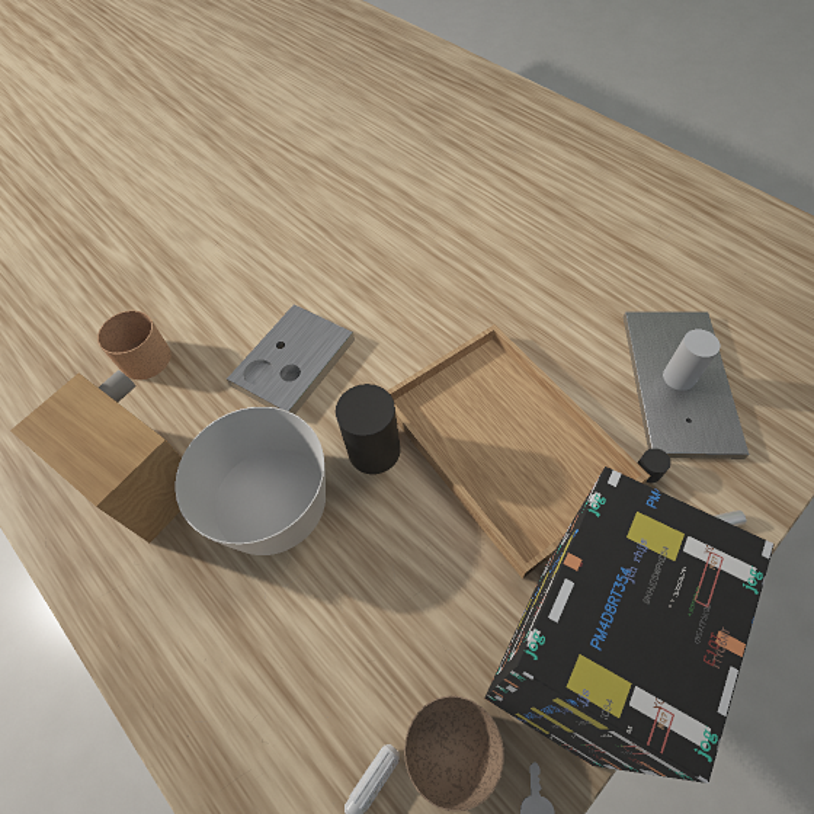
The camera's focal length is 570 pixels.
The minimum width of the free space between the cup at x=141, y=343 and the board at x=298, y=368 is 0.089 m.
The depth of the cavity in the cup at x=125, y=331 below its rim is 0.050 m.
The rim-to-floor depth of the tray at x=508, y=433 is 0.017 m.
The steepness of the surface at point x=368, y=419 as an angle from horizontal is 0 deg.
